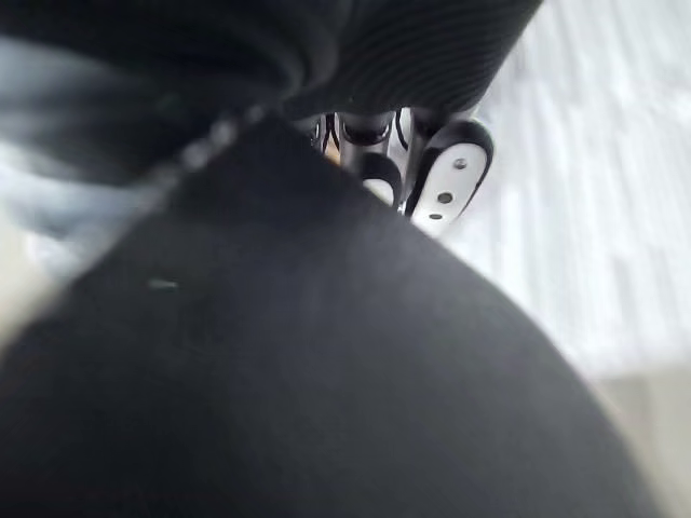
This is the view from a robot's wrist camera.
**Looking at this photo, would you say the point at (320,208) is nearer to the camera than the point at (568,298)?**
yes

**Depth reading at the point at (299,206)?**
The depth is 6.2 cm.

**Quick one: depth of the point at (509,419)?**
It's 5.9 cm away.

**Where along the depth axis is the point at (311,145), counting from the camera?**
About 6.4 cm.

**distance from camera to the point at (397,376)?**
Depth: 5.5 cm.

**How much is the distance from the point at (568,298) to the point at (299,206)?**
I'd say 92.0 cm.

